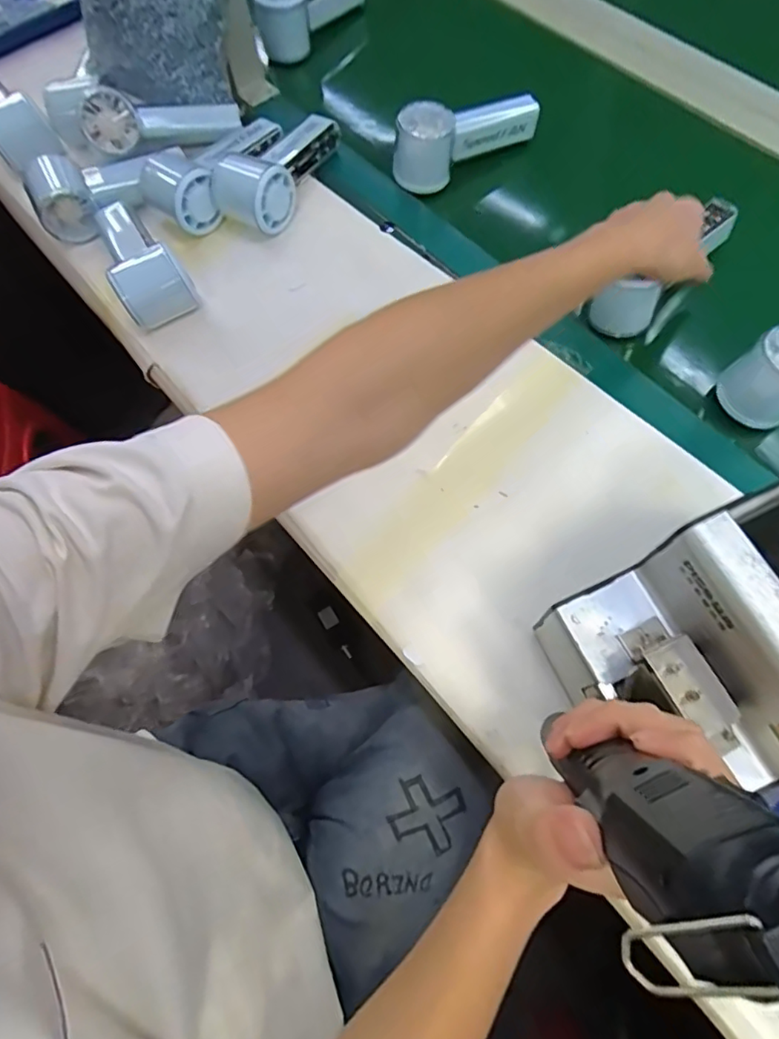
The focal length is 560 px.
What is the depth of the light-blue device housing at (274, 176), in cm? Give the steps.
Opposite edges: (212, 198), (338, 140)
Real size ≈ 13.6 cm
Apparent size = √((338 − 212)² + (198 − 140)²) = 139 px
Depth = focal length × real size / apparent size = 560 × 13.6 / 139 = 54.8 cm
